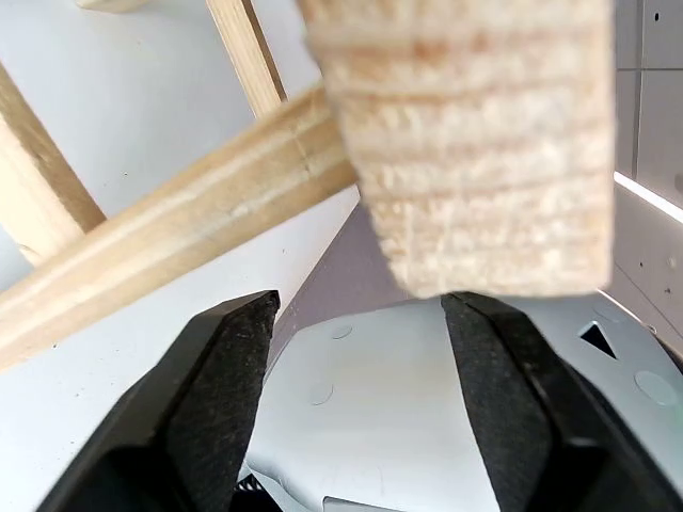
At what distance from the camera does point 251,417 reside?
84mm

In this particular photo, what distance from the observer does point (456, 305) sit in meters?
0.091

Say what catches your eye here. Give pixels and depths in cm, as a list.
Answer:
- crossbar [180,235]: 8.2 cm

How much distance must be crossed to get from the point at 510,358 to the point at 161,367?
0.067 metres

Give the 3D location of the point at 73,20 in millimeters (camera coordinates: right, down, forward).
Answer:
(-183, -169, 207)

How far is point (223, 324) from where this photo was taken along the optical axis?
0.239ft

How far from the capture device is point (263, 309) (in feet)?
0.312

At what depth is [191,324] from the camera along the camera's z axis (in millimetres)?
73

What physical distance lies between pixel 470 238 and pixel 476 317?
2.3cm

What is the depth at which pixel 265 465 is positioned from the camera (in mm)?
221

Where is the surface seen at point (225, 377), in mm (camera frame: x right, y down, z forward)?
(-27, 22, 71)

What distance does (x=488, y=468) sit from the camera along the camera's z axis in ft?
0.243

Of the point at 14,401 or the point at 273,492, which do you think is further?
the point at 273,492

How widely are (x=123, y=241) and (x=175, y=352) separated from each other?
41mm

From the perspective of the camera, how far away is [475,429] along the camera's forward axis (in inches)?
3.15

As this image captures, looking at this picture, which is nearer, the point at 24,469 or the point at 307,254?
the point at 24,469

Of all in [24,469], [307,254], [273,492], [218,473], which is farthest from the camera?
[307,254]

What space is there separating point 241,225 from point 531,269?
6.6 cm
